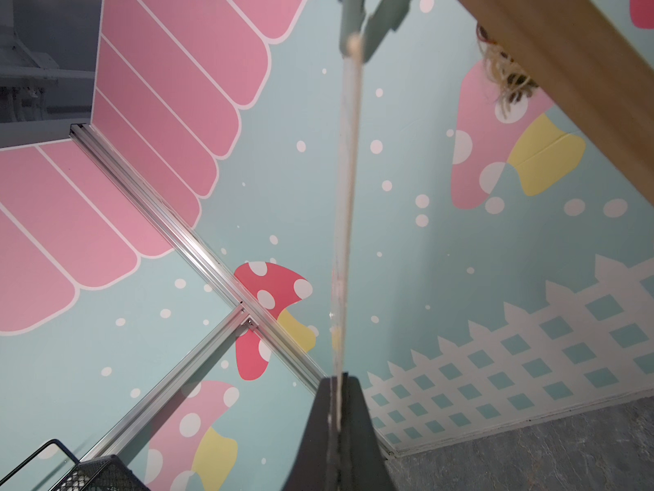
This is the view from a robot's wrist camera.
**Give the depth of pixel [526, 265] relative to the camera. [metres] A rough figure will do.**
I'd estimate 0.36 m.

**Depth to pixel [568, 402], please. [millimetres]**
Looks like 416 mm.

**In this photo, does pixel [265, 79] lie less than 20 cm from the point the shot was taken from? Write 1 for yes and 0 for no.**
0

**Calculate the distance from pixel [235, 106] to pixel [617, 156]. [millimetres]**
roughly 462 mm

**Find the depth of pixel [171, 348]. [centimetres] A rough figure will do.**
It's 51 cm away.

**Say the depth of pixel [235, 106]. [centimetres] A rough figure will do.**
The camera is 44 cm from pixel [235, 106].

